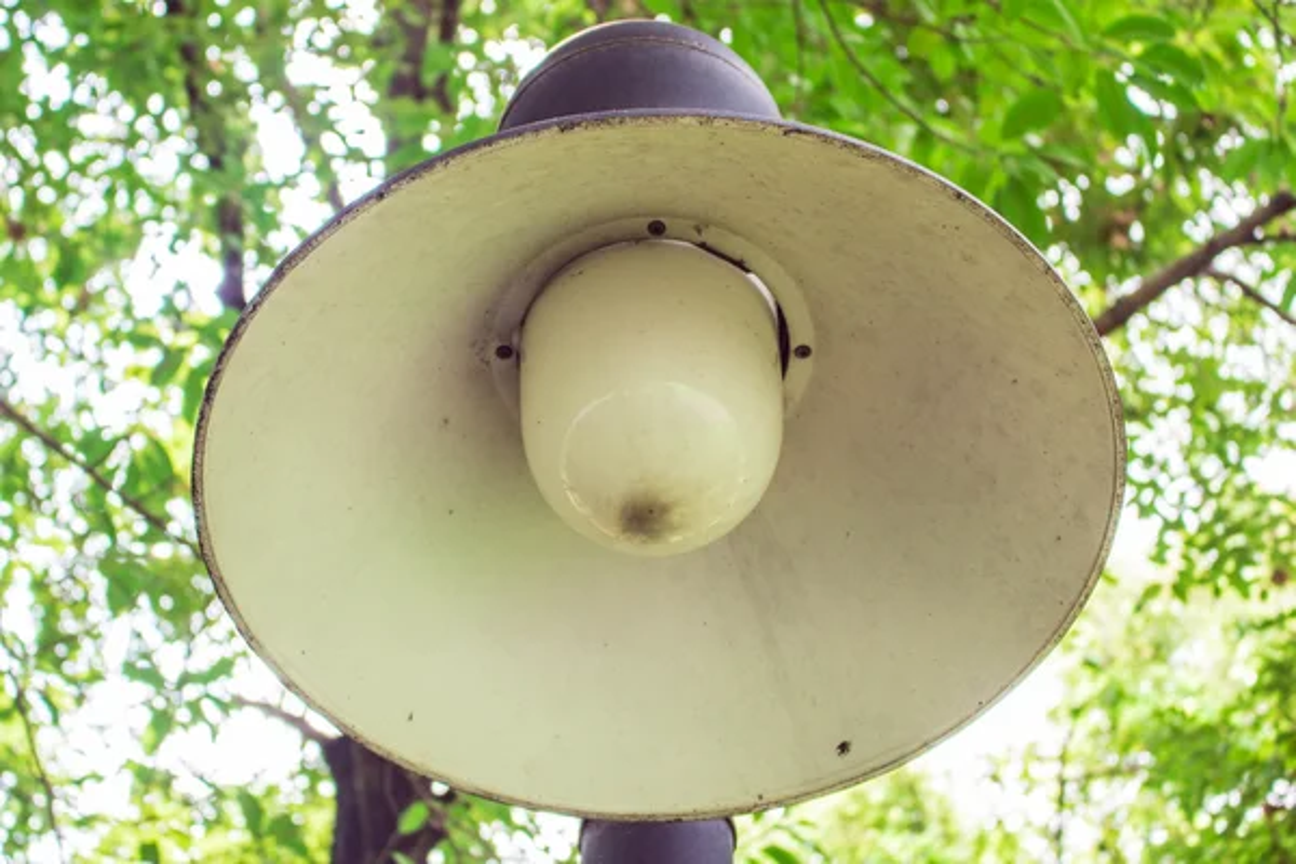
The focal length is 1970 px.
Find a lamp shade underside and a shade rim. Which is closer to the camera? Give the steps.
Lamp shade underside: pixel (726, 627), depth ≈ 96.5 cm
Shade rim: pixel (605, 124), depth ≈ 82.3 cm
Comparison: 82.3 < 96.5
Closer to the camera: shade rim
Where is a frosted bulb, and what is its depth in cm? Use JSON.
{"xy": [651, 396], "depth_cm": 83.6}
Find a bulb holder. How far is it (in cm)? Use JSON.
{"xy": [638, 76], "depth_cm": 97.5}
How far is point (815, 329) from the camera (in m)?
0.959
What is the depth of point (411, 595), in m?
0.940
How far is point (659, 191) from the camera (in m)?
0.894
